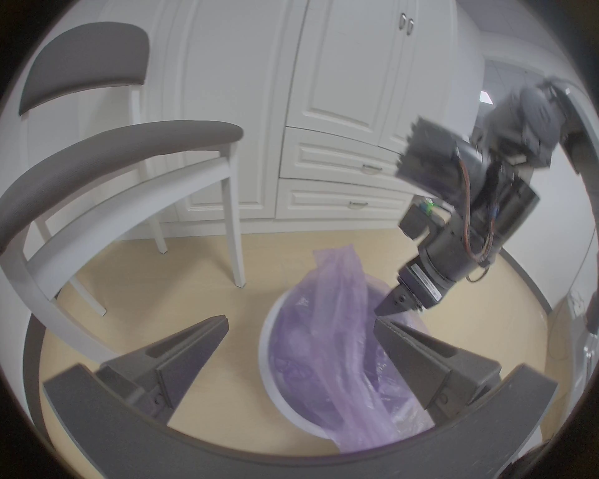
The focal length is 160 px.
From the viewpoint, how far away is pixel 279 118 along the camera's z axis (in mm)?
441

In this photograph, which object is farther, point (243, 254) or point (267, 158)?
point (243, 254)

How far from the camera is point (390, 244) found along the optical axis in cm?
81.1

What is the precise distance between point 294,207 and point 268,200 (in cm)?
11.5

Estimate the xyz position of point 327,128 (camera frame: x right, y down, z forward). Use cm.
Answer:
(10.0, -39.0, 49.6)

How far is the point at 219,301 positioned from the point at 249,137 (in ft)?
1.704

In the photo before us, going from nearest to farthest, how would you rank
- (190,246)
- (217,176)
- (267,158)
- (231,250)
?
1. (217,176)
2. (231,250)
3. (267,158)
4. (190,246)

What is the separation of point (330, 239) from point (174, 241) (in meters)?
0.704

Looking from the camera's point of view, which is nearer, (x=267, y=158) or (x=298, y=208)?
(x=267, y=158)

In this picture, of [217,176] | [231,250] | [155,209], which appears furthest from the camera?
[231,250]

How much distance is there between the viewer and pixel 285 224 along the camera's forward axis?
2.399 feet

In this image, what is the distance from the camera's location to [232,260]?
1.355 feet

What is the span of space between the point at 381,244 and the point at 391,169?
38.2cm

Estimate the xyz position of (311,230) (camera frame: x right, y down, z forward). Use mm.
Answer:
(61, -45, 795)

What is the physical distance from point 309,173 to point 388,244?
568mm

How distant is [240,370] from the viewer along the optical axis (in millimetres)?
298

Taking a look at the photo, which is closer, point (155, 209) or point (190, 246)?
point (155, 209)

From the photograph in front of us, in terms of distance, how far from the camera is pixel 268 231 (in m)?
0.729

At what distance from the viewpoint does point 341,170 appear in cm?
61.0

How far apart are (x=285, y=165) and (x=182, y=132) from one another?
0.450m

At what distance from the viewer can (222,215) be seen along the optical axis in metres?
0.606

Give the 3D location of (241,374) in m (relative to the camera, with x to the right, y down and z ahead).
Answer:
(-0.133, 0.309, 0.290)

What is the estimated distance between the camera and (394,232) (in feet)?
3.032
